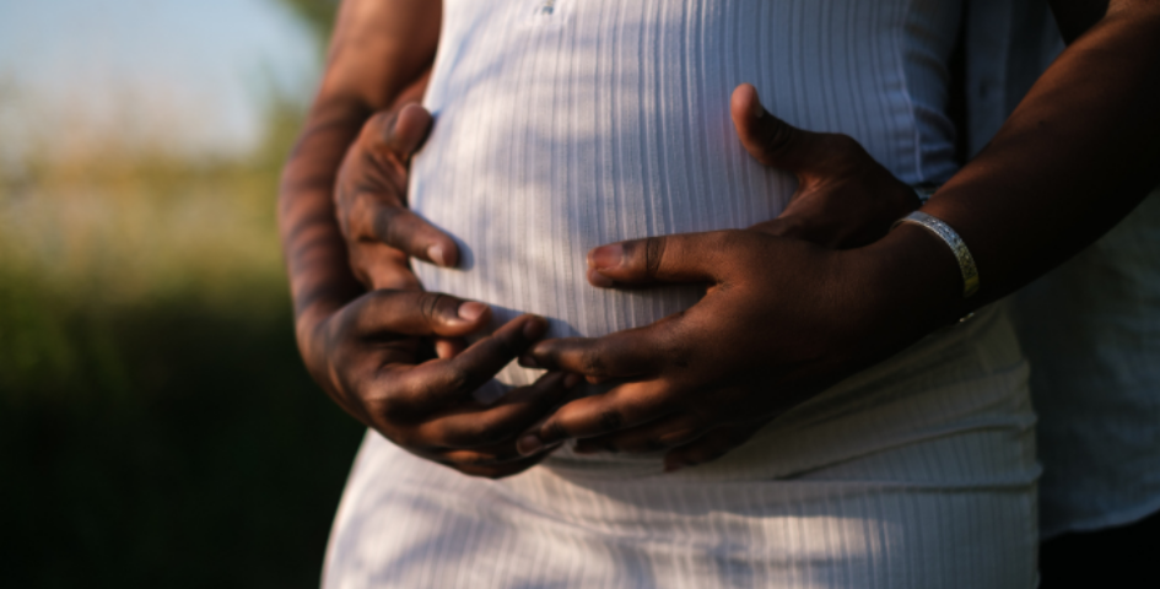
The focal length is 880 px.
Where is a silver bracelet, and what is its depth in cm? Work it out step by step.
Pixel: (951, 243)
Edge pixels: (916, 211), (977, 291)
Apparent span = sqrt((977 - 916)^2 + (291 - 211)^2) = 101 px
Physical span: about 4.8 cm
Distance = focal length * physical span / apparent span = 880 * 4.8 / 101 = 41.8 cm
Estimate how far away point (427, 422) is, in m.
0.49
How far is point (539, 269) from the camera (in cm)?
47.9
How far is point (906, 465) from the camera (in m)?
0.49
